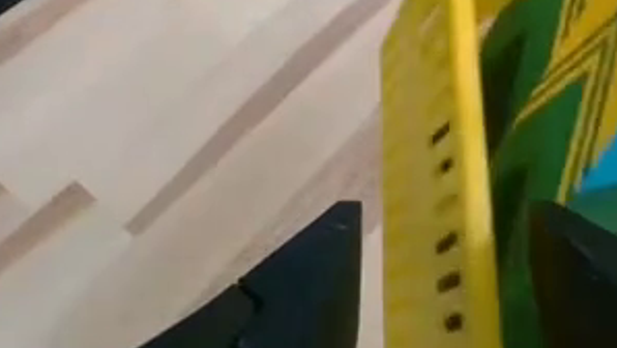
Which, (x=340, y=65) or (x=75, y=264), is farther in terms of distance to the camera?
(x=340, y=65)

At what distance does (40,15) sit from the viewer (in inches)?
15.31

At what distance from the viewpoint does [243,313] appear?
0.070 metres

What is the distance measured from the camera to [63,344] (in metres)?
0.344

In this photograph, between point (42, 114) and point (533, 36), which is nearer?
point (533, 36)

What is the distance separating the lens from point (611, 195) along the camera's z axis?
5.04 inches

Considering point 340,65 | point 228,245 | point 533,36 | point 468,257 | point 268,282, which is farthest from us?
point 340,65

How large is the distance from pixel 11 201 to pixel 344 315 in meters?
0.312

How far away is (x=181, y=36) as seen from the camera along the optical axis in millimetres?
403

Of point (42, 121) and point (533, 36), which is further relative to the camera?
point (42, 121)

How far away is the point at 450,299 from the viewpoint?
0.406 ft

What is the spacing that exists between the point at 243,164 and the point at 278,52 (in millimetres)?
76

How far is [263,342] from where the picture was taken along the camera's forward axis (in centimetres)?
6.4

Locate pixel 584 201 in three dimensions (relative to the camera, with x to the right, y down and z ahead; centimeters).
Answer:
(5.4, 0.6, 12.8)

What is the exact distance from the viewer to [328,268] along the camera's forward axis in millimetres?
80

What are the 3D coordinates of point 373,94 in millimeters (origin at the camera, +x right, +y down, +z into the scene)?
(42, -50, 420)

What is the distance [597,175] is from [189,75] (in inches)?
11.95

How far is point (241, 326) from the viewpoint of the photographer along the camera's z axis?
67mm

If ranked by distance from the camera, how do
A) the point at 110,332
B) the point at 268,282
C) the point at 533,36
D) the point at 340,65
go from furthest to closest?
the point at 340,65 > the point at 110,332 > the point at 533,36 > the point at 268,282

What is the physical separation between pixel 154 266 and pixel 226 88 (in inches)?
4.27

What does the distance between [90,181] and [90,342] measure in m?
0.081

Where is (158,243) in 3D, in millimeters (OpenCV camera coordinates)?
(-77, 35, 367)
